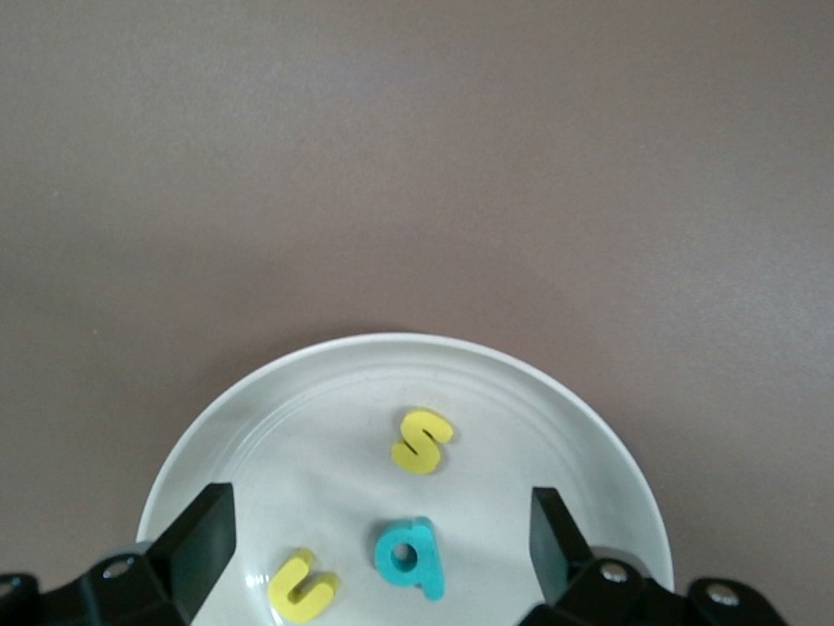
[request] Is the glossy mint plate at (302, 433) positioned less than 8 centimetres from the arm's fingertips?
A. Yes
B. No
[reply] A.
